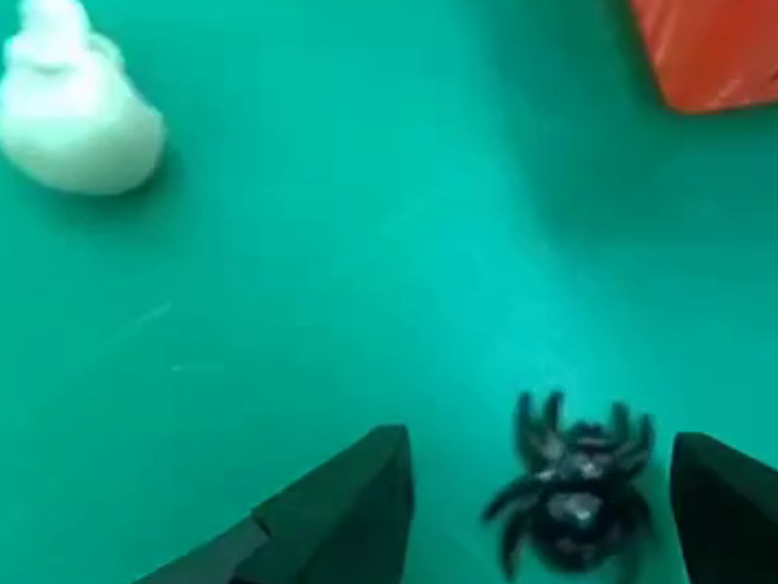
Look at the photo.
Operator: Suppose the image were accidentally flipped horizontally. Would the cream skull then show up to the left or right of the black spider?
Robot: right
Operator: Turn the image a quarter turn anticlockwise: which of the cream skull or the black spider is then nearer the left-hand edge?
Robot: the cream skull
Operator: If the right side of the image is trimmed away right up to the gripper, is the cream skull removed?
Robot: no
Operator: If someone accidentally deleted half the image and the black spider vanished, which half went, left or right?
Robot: right
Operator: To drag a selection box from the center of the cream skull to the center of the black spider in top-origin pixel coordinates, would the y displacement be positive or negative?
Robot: positive
